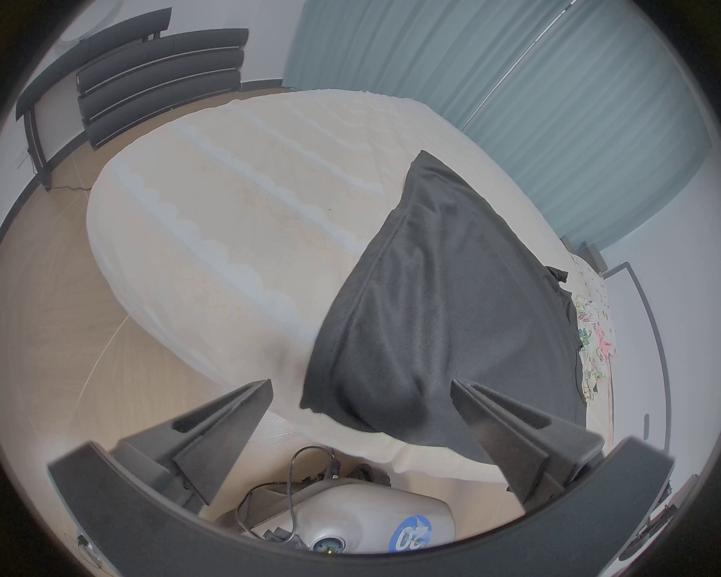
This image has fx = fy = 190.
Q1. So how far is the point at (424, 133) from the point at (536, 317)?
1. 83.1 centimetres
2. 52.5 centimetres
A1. 2

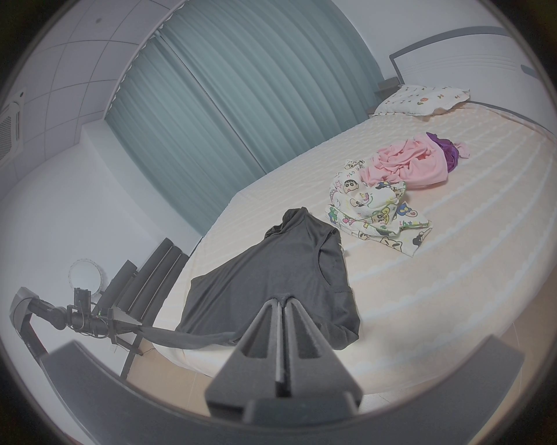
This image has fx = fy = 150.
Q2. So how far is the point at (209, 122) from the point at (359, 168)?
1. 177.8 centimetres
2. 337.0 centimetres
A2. 1

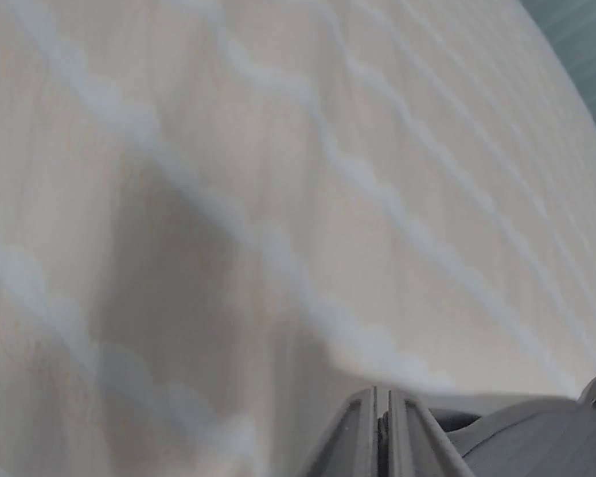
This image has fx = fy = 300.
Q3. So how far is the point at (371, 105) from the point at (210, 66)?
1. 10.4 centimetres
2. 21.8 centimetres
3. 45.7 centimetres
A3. 1

